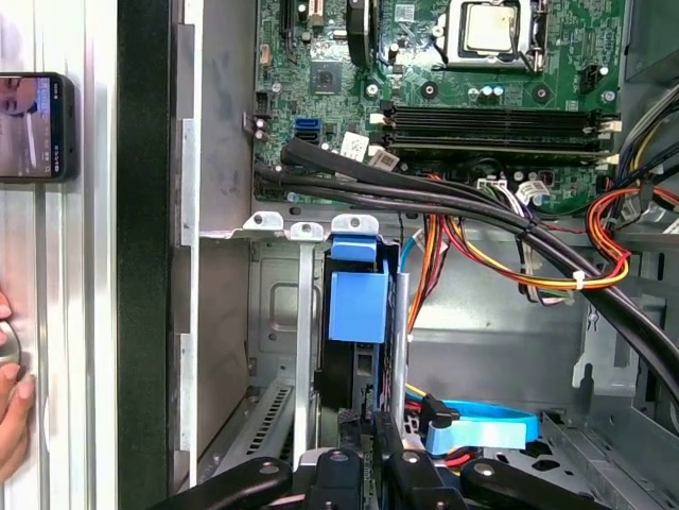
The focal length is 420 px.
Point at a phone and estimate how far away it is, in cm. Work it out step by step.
Location: (37, 126)
Endpoints: (39, 72), (39, 181)
Size in the image = 181 - 72 = 109 px
Actual size ≈ 7.8 cm
Depth = focal length · actual size / size in the image = 420 · 7.8 / 109 = 30.1 cm
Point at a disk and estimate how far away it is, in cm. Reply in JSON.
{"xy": [355, 303], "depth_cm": 15.7}
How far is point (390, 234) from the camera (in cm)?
29.9
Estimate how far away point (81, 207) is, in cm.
32.3
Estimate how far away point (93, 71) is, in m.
0.315
